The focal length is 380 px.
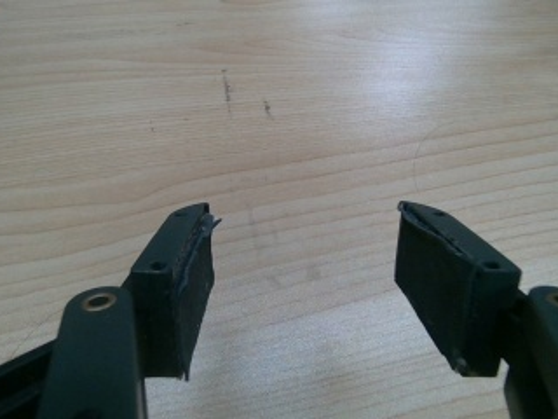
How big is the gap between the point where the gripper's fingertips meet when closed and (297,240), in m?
0.055

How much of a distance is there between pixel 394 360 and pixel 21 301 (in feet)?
0.473

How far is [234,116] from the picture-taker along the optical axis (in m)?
0.206

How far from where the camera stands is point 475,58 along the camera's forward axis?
0.248m

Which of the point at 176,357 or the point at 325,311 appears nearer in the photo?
the point at 176,357

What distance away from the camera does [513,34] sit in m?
0.267

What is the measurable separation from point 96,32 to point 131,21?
0.024 metres

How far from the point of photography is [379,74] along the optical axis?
23.4cm

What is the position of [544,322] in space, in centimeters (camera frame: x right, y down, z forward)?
(4.3, 1.8, 6.3)

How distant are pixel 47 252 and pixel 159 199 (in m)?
0.051

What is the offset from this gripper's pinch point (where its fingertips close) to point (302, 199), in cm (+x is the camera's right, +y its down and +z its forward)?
(0.5, -0.7, 6.6)

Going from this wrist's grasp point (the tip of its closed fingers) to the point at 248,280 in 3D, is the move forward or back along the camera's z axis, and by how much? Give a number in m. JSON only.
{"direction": "forward", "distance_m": 0.042}

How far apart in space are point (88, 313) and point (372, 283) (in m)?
0.118

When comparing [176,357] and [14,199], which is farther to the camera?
[14,199]

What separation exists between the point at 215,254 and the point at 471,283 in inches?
4.21

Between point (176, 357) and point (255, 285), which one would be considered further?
point (255, 285)

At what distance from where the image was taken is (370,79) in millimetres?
230

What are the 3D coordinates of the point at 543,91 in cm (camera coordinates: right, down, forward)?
(15.9, -7.1, 23.2)

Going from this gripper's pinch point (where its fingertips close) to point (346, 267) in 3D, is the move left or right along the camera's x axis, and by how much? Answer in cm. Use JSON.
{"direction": "right", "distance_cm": 2.2}

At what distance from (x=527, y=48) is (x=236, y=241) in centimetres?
24.1

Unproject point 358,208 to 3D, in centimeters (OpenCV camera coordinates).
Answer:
(3.7, 0.0, 17.7)

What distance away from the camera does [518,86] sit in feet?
0.768

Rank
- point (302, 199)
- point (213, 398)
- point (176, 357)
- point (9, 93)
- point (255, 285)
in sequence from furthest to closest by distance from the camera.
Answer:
point (9, 93)
point (302, 199)
point (255, 285)
point (213, 398)
point (176, 357)

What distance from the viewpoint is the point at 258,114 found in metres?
0.208

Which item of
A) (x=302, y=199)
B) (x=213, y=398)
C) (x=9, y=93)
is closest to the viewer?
(x=213, y=398)

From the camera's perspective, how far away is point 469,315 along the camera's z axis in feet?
0.246

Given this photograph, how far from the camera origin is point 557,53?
0.842 feet
